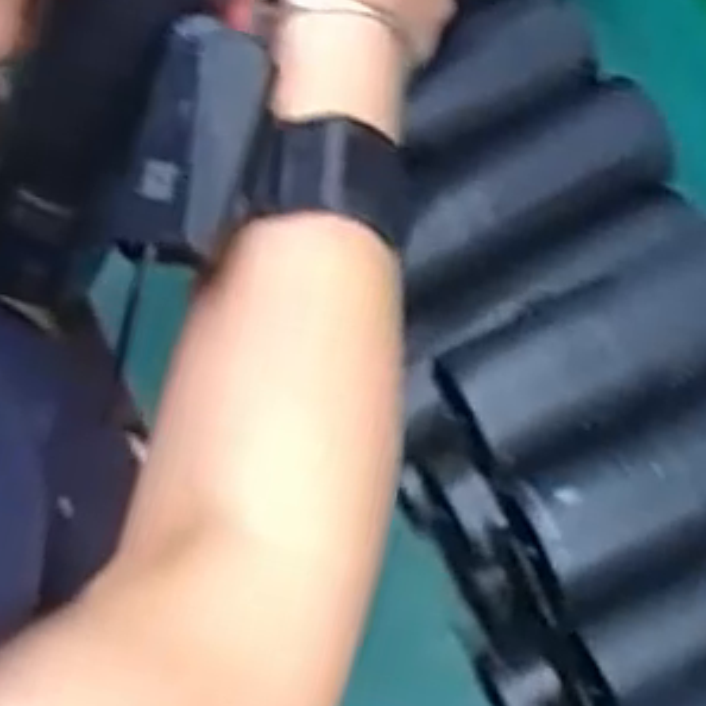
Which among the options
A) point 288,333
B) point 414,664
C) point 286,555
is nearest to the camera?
point 286,555

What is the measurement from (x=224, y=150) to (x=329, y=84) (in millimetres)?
60

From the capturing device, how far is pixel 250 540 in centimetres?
34.1

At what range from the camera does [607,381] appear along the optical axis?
0.52 m

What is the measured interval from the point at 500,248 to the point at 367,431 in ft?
0.72

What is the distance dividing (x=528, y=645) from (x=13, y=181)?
0.945 feet

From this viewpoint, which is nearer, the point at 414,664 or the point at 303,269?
the point at 303,269

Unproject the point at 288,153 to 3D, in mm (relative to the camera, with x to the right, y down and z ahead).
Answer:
(-19, -61, 410)

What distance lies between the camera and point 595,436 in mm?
511

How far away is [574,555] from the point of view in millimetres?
496

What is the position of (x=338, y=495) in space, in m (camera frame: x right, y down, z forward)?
(-0.004, 0.037, 0.357)

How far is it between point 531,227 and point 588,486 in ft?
0.41

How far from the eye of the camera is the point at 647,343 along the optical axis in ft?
1.70

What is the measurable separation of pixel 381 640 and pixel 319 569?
307mm

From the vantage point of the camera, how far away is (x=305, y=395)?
37.1 centimetres

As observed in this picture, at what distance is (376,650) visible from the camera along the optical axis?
0.64 m

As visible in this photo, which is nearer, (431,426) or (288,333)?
(288,333)

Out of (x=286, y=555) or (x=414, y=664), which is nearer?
(x=286, y=555)

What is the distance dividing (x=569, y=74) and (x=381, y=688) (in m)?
0.29

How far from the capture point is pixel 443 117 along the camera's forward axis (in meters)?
0.58

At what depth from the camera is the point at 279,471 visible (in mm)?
356

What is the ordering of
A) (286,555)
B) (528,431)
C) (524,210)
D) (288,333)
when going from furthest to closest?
(524,210), (528,431), (288,333), (286,555)

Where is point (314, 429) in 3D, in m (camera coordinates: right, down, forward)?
(-0.010, 0.020, 0.366)
